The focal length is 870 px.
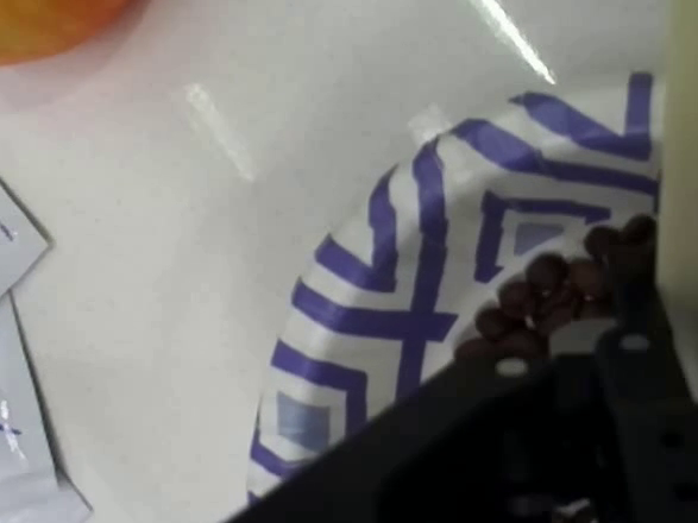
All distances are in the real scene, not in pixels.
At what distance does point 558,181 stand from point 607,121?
0.016 metres

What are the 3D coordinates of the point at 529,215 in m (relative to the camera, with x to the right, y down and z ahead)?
(0.037, -0.009, 0.175)

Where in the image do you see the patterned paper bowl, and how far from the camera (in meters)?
[423, 306], 0.185 meters

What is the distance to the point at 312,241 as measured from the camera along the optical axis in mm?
207

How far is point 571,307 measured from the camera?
0.581 feet

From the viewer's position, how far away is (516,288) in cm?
18.5

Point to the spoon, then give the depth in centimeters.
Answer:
(697,162), 14.1 centimeters

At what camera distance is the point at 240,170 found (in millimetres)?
212

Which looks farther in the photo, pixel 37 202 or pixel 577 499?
pixel 37 202

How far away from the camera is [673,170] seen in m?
0.143

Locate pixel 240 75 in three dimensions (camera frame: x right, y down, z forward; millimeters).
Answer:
(-25, -44, 210)

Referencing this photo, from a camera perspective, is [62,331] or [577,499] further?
[62,331]

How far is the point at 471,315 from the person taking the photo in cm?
19.2

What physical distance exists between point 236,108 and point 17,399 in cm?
9.2

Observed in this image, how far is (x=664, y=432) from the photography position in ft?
0.313

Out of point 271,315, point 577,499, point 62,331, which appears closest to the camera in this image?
point 577,499

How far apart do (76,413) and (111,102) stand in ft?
0.251

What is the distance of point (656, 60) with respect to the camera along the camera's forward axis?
17.4 cm
